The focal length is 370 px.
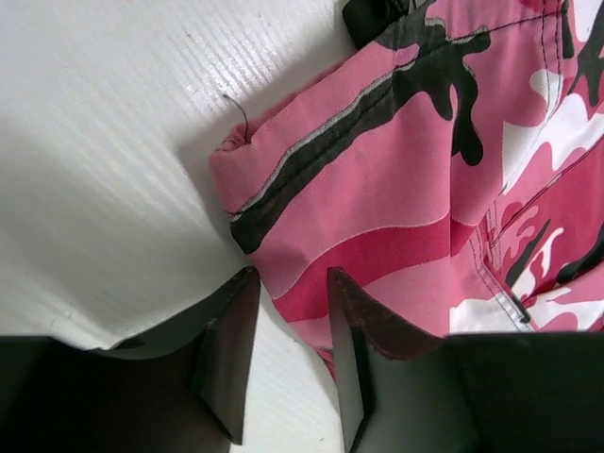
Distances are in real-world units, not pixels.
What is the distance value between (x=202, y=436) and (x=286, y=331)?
3.82 inches

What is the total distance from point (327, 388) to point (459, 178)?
13.0 cm

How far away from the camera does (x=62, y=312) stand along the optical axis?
0.12m

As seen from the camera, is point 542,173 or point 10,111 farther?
point 542,173

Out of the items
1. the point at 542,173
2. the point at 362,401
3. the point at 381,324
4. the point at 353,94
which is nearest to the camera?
the point at 362,401

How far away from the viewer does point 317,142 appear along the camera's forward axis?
129mm

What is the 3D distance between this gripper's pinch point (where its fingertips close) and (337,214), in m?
0.03

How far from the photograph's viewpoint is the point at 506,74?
0.16m

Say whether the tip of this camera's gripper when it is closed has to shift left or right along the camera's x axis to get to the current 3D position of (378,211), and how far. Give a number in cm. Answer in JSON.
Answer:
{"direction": "right", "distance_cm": 3.7}

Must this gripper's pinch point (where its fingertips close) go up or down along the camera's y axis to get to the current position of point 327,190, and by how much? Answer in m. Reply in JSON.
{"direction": "up", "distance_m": 0.032}

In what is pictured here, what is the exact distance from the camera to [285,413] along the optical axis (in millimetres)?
192

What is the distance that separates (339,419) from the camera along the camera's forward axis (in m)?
0.22

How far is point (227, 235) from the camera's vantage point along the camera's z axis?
14.0 centimetres

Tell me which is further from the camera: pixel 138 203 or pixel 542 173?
pixel 542 173

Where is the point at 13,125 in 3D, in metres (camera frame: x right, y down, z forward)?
(-0.077, -0.028, 0.096)

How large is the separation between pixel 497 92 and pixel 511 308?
0.15 m

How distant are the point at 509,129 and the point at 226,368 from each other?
155 mm

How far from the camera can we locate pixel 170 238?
0.421 feet

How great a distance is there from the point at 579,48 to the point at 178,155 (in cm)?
24.6

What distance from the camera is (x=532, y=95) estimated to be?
158mm

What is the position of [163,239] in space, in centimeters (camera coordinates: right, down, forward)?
(-4.9, 0.3, 12.7)

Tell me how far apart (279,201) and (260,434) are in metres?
0.13

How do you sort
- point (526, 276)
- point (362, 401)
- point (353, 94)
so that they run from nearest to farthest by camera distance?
point (362, 401) < point (353, 94) < point (526, 276)

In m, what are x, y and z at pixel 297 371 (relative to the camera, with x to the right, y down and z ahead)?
(-0.003, 0.070, 0.186)

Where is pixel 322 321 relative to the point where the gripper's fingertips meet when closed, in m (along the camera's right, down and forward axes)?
(0.014, 0.023, 0.012)

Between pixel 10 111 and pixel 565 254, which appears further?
pixel 565 254

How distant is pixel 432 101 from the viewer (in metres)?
0.15
